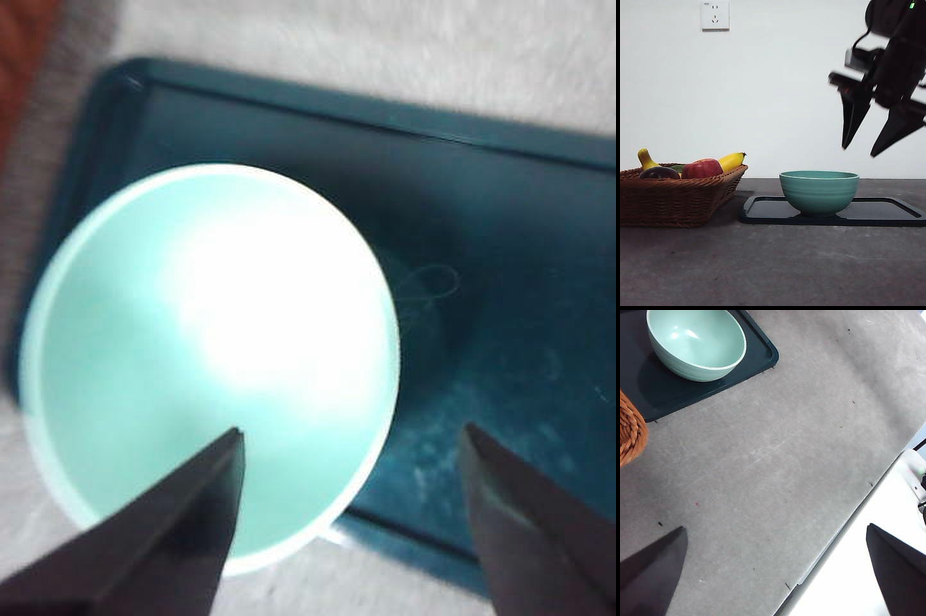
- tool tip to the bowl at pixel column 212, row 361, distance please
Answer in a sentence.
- I estimate 116 mm.
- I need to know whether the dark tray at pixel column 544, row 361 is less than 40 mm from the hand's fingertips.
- no
